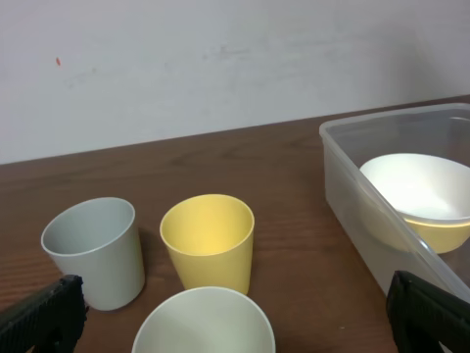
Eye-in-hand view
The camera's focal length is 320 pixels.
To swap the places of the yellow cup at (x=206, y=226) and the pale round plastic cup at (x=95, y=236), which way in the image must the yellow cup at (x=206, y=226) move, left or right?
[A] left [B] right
A
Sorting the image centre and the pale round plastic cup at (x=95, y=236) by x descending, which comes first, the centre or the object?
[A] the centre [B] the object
A
